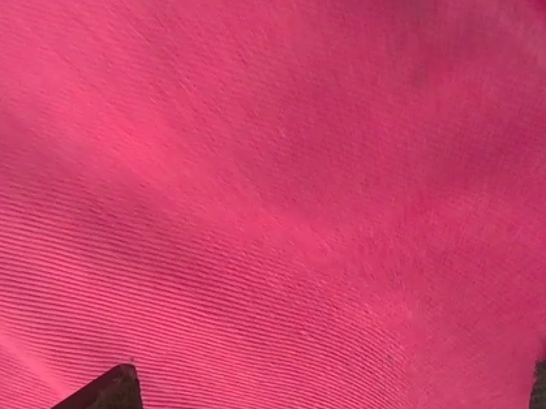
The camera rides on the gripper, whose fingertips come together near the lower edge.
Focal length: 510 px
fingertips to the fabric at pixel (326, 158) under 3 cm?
No
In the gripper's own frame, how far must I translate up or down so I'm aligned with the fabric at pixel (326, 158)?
Up 3.5 cm
